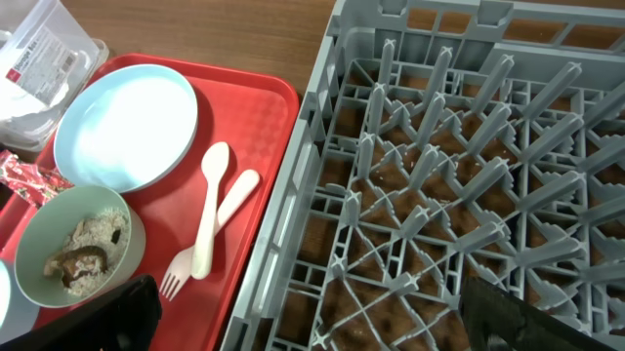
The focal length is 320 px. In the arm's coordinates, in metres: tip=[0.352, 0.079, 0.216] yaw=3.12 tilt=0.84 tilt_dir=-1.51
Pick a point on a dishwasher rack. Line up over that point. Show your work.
Dishwasher rack: at (439, 175)
Where the gripper would land: (329, 305)
Gap right in the picture ≈ 0.117 m
Gap up in the picture ≈ 0.128 m
Picture right, in the arm's axes = (cos(yaw), sin(yaw)) = (cos(3.12), sin(3.12)) = (-1.000, 0.022)
Picture up, in the arm's axes = (-sin(yaw), cos(yaw)) = (-0.022, -1.000)
Move = gap right × picture right + gap up × picture up = 0.117 × (-1.000, 0.022) + 0.128 × (-0.022, -1.000) = (-0.120, -0.125) m
Goal = tip + move = (0.352, 0.079) + (-0.120, -0.125) = (0.232, -0.046) m
Length of the move = √((-0.120)² + (-0.125)²) = 0.173 m
Lined up before moving (within 0.02 m)? 0.173 ≥ 0.02, so no
